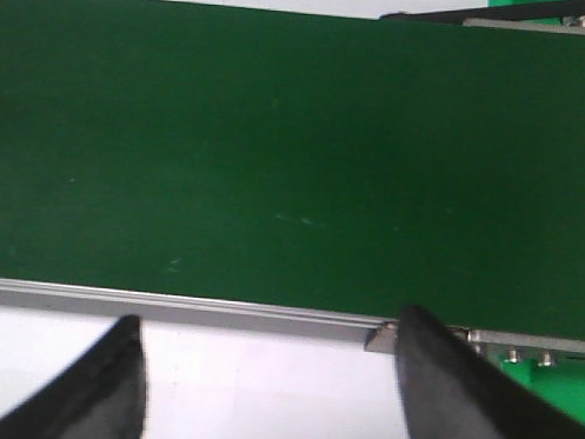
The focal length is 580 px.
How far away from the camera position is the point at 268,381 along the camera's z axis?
30.1 cm

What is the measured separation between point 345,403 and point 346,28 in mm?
189

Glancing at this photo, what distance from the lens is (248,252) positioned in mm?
250

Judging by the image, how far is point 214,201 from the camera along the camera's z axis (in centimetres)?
25.7

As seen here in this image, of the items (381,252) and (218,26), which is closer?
(381,252)

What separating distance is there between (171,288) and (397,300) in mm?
95

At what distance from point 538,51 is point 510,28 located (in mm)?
18

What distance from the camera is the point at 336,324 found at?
244 millimetres

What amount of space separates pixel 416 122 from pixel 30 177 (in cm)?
17.9

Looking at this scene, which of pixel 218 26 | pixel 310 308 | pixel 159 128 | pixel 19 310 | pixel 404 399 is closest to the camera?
pixel 404 399

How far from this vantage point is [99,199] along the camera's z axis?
0.255 meters

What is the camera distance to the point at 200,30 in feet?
0.942

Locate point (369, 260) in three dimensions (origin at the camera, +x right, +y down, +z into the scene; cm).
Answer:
(3.3, 1.8, 25.1)

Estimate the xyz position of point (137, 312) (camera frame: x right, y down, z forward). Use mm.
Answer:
(-69, 41, 255)

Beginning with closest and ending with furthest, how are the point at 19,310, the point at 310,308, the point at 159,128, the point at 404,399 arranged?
the point at 404,399 → the point at 310,308 → the point at 159,128 → the point at 19,310

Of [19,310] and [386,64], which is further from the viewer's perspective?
[19,310]

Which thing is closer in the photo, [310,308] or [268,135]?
[310,308]

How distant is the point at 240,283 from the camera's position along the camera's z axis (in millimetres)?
245

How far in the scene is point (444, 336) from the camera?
4.43 inches

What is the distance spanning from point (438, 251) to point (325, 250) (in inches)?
1.91

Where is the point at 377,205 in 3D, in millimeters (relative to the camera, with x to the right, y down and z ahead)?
(38, -6, 260)

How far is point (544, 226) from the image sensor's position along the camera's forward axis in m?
0.260

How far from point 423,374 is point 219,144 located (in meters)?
0.176
